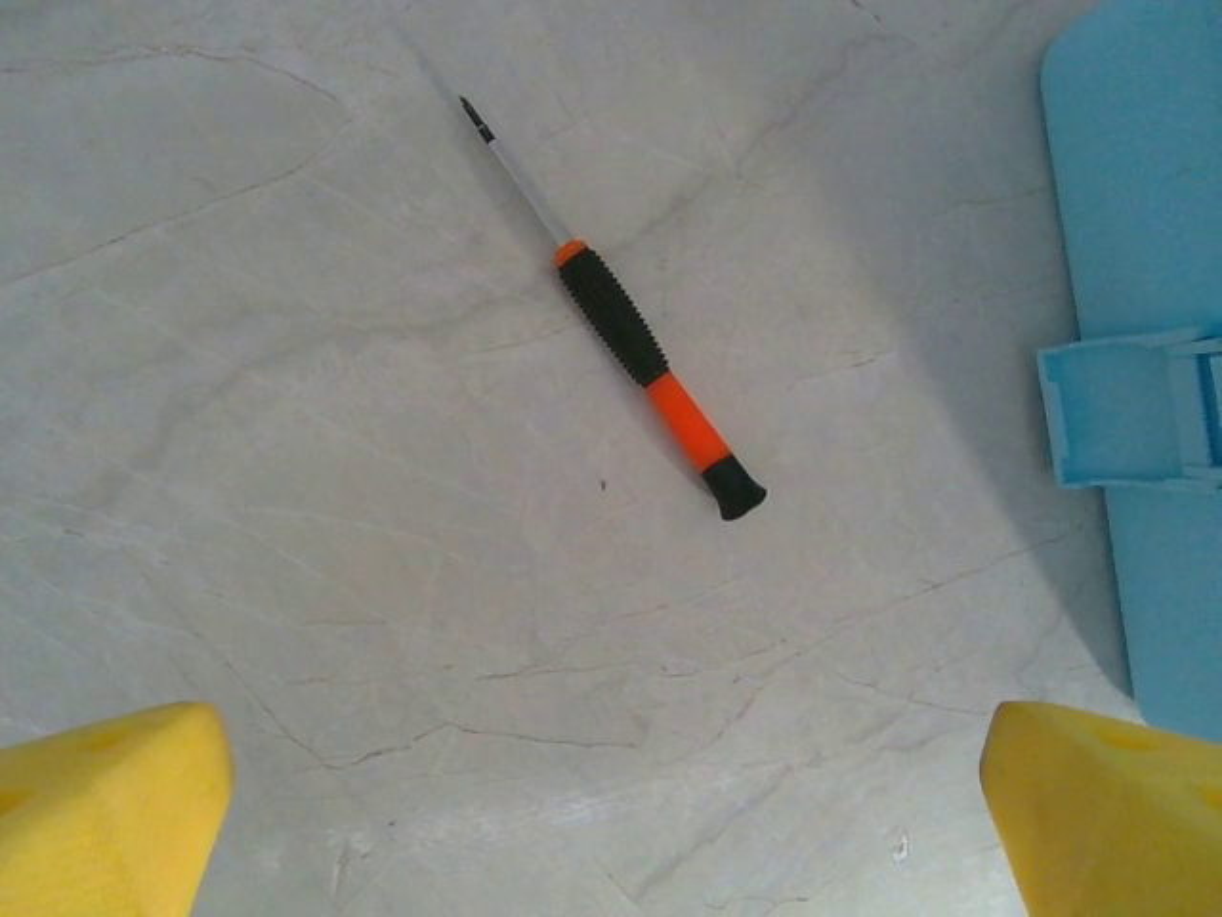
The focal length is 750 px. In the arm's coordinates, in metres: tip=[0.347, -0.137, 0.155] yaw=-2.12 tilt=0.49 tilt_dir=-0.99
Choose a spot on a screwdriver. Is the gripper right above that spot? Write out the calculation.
Screwdriver: pixel (587, 277)
Going straight down, the gripper lands at: (503, 574)
Error right in the picture ≈ 0.022 m
Error up in the picture ≈ 0.086 m
Picture right, in the arm's axes = (cos(yaw), sin(yaw)) = (cos(-2.12), sin(-2.12)) = (-0.522, -0.853)
Picture up, in the arm's axes = (-sin(yaw), cos(yaw)) = (0.853, -0.522)
Move = error right × picture right + error up × picture up = 0.022 × (-0.522, -0.853) + 0.086 × (0.853, -0.522) = (0.062, -0.064) m
Target = tip + move = (0.347, -0.137) + (0.062, -0.064) = (0.409, -0.201) m
Distance to move = √(0.062² + (-0.064)²) = 0.089 m
Lined up (within 0.02 m)? 0.089 ≥ 0.02, so no
